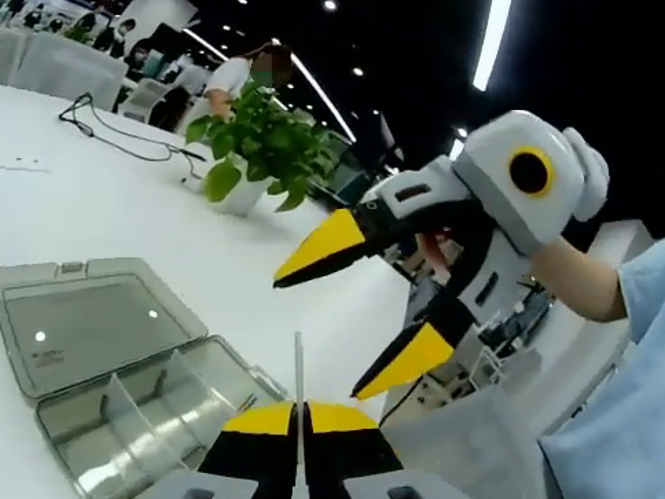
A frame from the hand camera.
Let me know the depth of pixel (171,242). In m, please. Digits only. 0.369
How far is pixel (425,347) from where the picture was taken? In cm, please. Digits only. 12.3
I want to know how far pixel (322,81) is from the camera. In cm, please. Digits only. 488.5
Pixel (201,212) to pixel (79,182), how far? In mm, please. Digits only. 264
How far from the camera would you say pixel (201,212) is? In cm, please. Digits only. 54.3
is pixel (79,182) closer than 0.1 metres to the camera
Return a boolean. False
